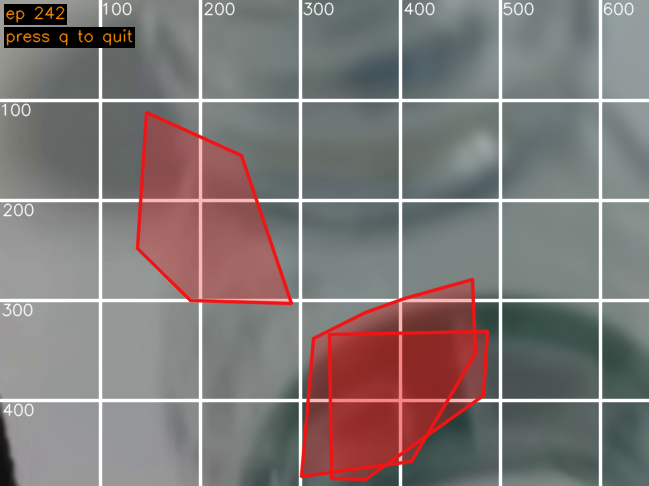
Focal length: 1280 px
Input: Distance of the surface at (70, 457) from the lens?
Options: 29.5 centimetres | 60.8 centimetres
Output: 29.5 centimetres
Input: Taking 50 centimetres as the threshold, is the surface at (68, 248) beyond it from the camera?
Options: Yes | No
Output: No
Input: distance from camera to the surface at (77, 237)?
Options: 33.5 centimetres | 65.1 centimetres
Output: 33.5 centimetres
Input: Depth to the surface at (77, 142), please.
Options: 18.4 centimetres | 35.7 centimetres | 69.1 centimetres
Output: 35.7 centimetres
